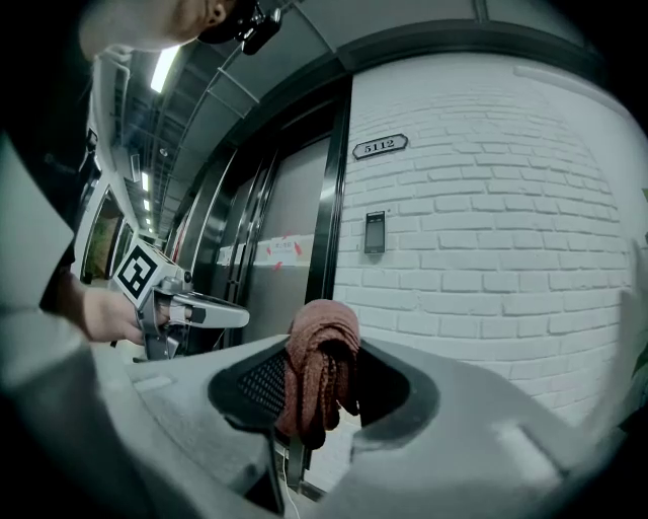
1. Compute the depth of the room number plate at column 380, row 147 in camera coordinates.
The photo places the room number plate at column 380, row 147 at a depth of 604mm.
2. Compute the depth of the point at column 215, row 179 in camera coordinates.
The photo places the point at column 215, row 179 at a depth of 1951mm.
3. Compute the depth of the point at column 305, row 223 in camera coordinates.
The photo places the point at column 305, row 223 at a depth of 987mm.
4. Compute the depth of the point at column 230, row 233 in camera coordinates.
The photo places the point at column 230, row 233 at a depth of 1636mm.
